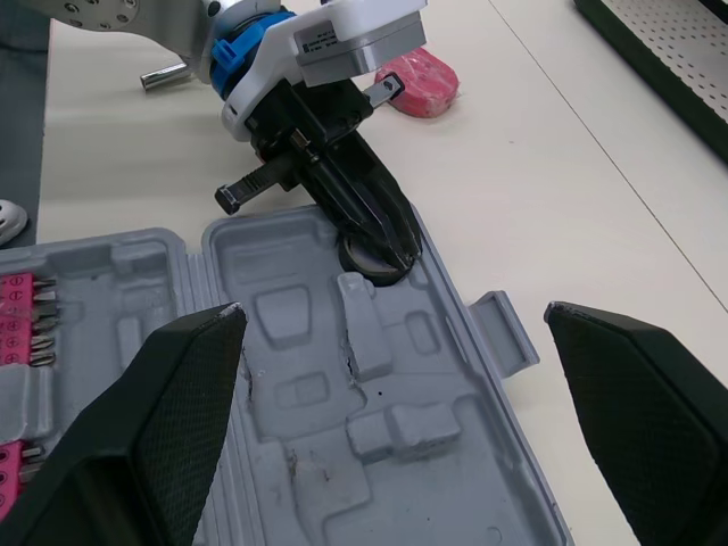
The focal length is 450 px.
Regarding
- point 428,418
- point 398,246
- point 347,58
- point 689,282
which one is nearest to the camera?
point 347,58

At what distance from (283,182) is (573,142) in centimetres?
24.9

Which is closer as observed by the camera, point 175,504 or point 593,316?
point 175,504

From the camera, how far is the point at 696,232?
0.324 meters

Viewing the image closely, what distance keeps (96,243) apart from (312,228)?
0.348ft

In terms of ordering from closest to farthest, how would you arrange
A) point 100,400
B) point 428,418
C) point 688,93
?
1. point 100,400
2. point 428,418
3. point 688,93

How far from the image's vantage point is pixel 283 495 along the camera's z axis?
173mm

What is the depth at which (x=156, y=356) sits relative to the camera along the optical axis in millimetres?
70

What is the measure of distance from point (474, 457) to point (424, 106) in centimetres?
24.3

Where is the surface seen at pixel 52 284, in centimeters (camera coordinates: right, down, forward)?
(-14.9, 0.4, 20.9)

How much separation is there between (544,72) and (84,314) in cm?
41.0

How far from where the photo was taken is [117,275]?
0.219 meters

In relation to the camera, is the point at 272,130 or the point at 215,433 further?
the point at 272,130

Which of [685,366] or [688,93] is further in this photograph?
[688,93]

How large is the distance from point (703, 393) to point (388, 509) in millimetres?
152

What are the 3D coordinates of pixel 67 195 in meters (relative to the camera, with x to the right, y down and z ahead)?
(-0.167, -0.045, 0.247)

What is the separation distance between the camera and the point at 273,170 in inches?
8.58

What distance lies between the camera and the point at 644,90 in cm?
41.5

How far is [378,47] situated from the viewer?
16.5 centimetres

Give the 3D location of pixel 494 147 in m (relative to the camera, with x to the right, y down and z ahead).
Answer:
(0.097, -0.097, 0.335)

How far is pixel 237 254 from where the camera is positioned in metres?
0.236

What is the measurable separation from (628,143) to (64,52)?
1.427ft

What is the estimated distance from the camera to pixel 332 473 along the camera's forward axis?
0.615 feet
